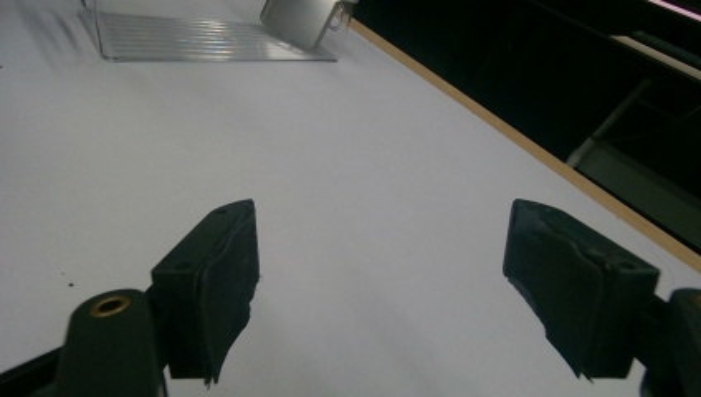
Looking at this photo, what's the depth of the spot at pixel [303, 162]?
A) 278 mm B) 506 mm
A
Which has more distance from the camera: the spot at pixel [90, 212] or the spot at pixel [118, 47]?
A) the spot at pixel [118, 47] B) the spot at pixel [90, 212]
A
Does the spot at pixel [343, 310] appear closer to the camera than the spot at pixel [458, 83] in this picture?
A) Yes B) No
A
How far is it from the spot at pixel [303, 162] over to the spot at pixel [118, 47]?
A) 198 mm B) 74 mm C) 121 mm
A
